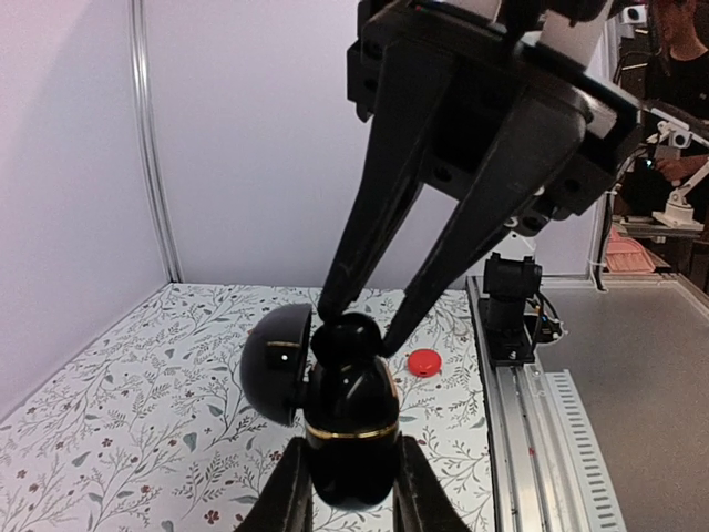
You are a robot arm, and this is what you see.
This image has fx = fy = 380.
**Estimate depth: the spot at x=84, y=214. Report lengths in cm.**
Approx. 63.4 centimetres

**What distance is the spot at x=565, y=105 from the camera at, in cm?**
Approx. 8.2 centimetres

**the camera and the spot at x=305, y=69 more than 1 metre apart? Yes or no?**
No

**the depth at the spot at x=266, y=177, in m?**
Approx. 0.794 metres

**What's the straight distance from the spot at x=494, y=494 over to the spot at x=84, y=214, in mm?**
Approx. 828 millimetres

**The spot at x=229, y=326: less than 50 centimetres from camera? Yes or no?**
No

